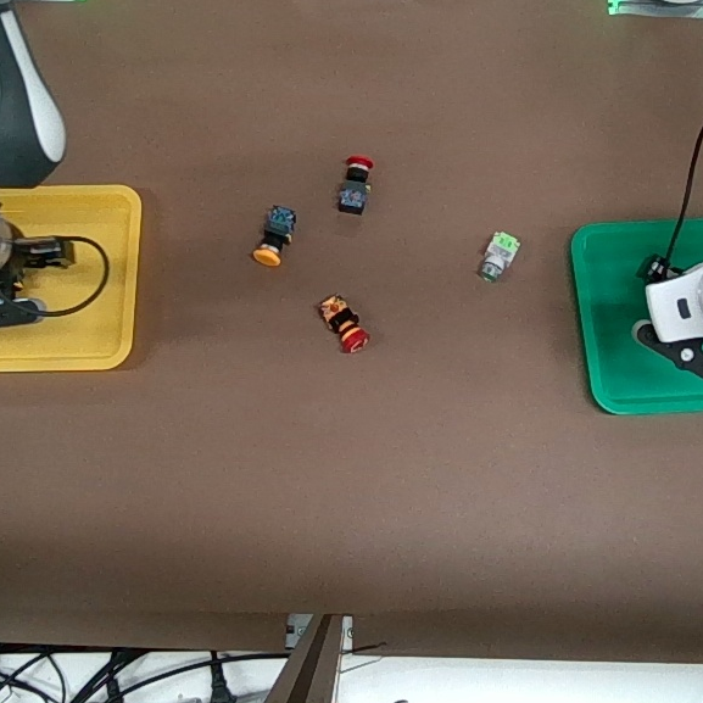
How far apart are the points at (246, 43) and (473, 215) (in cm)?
44.0
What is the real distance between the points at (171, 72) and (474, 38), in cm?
46.9
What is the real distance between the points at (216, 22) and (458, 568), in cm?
86.8
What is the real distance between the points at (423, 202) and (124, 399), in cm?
49.4
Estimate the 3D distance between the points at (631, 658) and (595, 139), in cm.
69.8
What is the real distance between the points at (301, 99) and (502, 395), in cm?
52.4
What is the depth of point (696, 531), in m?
0.997
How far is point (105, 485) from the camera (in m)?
1.015
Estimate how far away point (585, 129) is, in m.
1.181
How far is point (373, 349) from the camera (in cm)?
107.0
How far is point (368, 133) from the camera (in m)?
1.180
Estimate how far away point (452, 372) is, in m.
1.063
